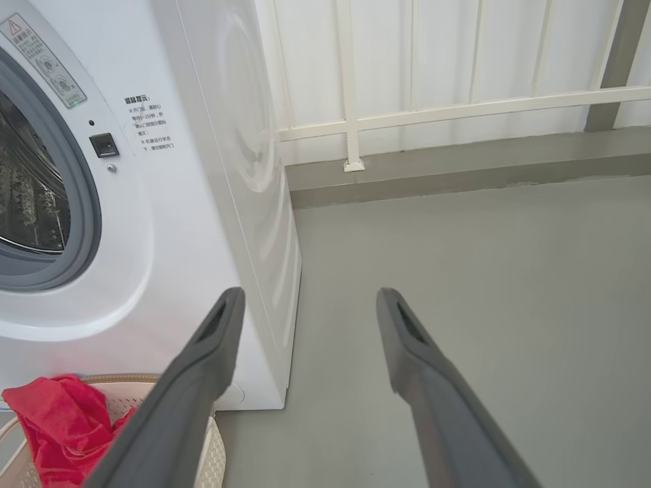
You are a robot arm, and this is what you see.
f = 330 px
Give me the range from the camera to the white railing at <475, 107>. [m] The white railing at <475, 107> sits about 1.031 metres away.
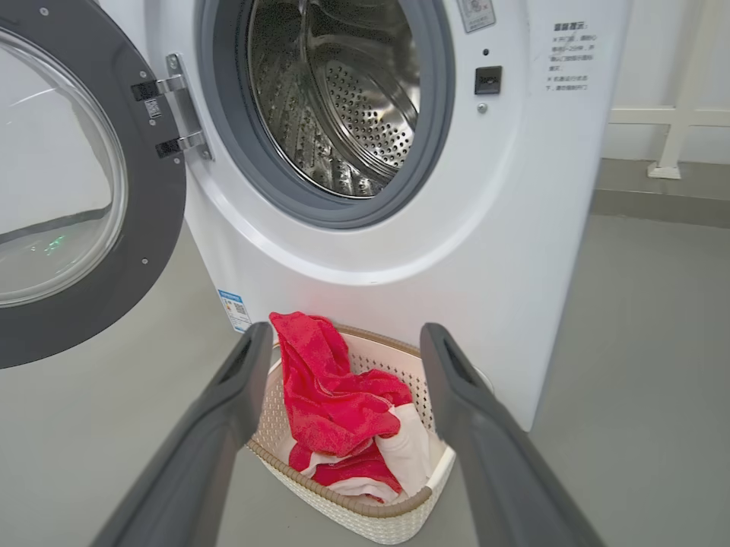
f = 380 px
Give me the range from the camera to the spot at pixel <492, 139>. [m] The spot at pixel <492, 139> sits about 0.340 metres away.
